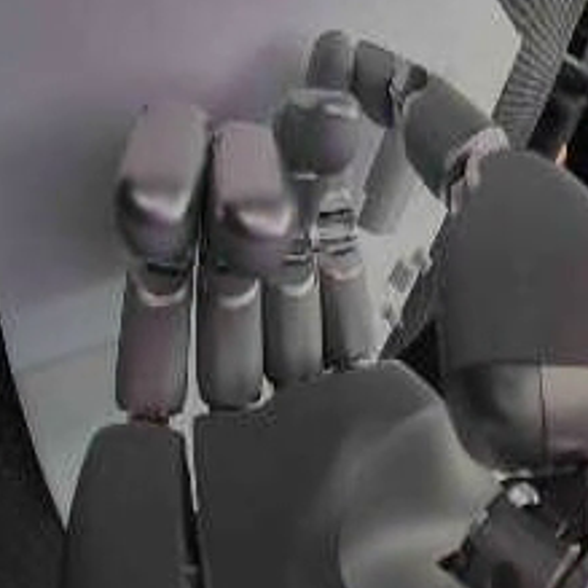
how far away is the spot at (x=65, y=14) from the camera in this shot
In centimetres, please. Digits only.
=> 6.7
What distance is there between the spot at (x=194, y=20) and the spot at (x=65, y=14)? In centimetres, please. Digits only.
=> 3.6
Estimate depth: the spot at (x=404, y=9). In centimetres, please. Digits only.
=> 13.5
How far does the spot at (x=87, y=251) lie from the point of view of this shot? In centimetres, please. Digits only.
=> 11.2
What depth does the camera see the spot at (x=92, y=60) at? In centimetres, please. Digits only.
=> 7.8
